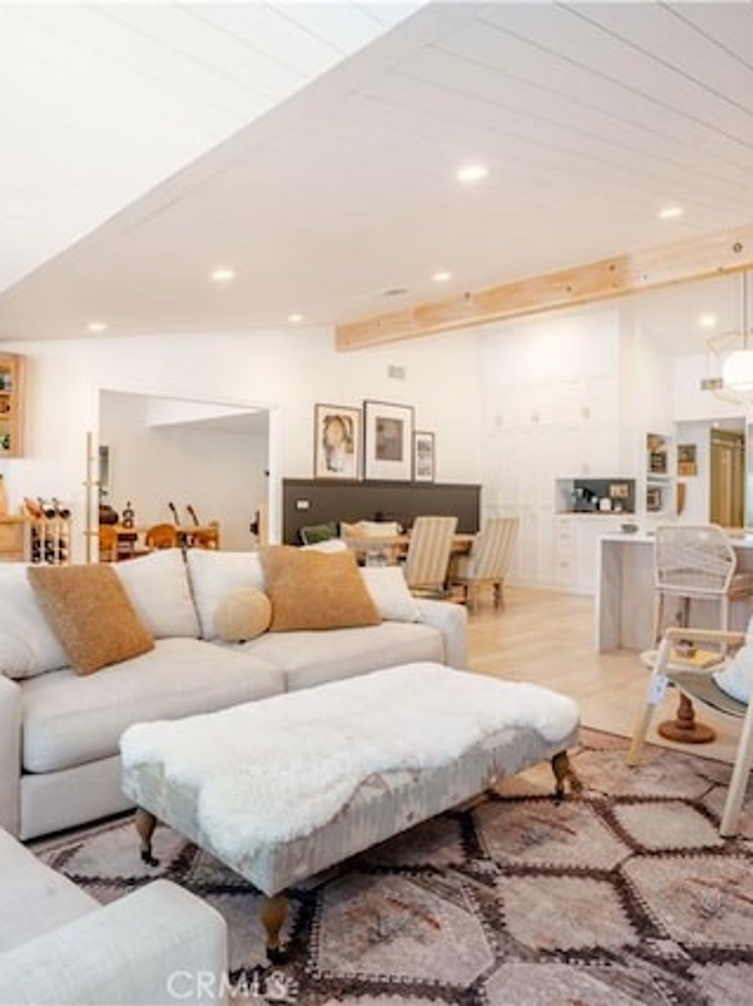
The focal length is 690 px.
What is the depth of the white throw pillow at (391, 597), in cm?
370.1
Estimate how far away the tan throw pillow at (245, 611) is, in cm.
311.6
